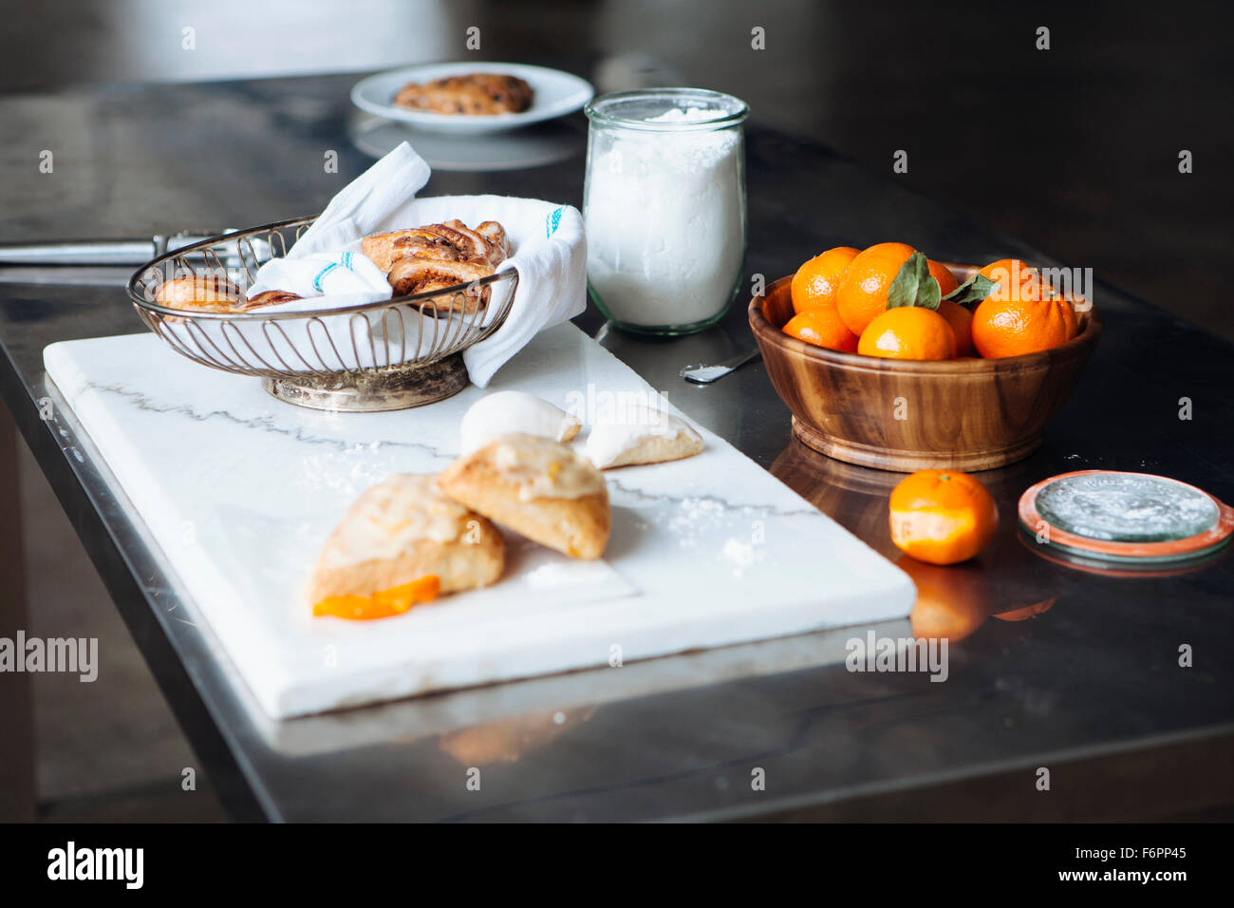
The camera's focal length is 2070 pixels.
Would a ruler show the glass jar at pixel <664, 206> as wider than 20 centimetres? No.
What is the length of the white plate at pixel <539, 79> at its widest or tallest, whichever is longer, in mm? 223 millimetres.
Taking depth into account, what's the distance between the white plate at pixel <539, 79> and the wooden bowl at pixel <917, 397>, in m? 0.969 metres.
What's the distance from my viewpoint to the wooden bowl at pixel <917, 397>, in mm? 1100 millimetres.
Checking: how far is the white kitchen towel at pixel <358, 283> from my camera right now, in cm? 117.9 centimetres.
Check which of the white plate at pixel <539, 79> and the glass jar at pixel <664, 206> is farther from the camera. The white plate.
